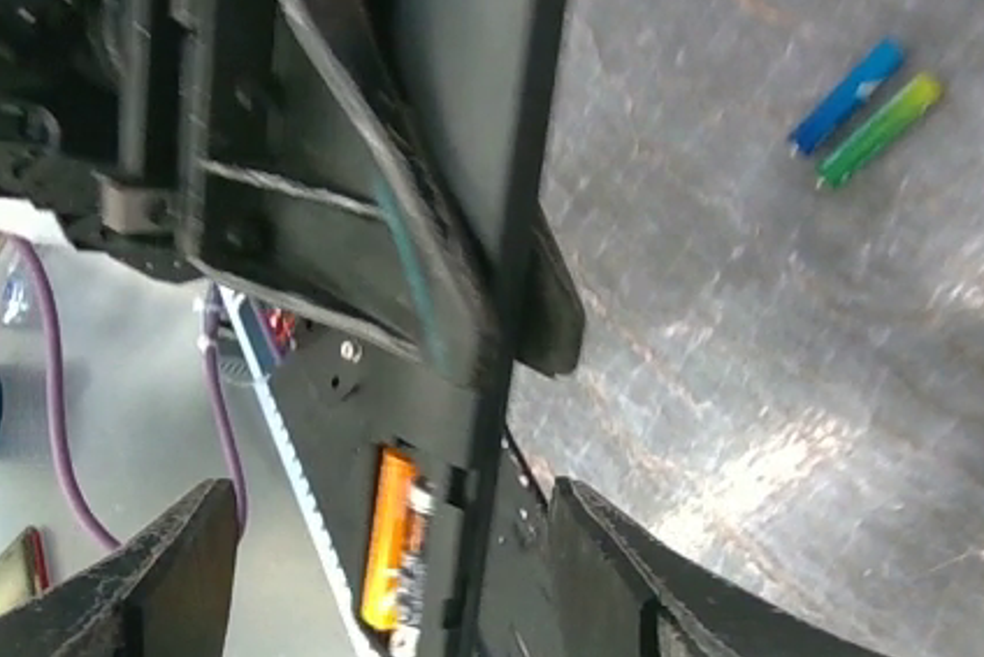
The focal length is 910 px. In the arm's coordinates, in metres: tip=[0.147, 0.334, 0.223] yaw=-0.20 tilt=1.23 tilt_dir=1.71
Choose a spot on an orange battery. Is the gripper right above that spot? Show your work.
Orange battery: pixel (393, 544)
Going straight down, the gripper lands at: (820, 534)
Offset right in the image ≈ -0.030 m
Offset up in the image ≈ -0.005 m
Image right, in the arm's axes = (cos(yaw), sin(yaw)) = (cos(-0.20), sin(-0.20)) = (0.980, -0.199)
Image up, in the arm's axes = (-sin(yaw), cos(yaw)) = (0.199, 0.980)
Move = offset right × image right + offset up × image up = -0.030 × (0.980, -0.199) + (-0.005) × (0.199, 0.980) = (-0.030, 0.001) m
Goal = tip + move = (0.147, 0.334) + (-0.030, 0.001) = (0.117, 0.335) m
Distance to move = √((-0.030)² + 0.001²) = 0.030 m
Lined up (within 0.02 m)? 0.030 ≥ 0.02, so no
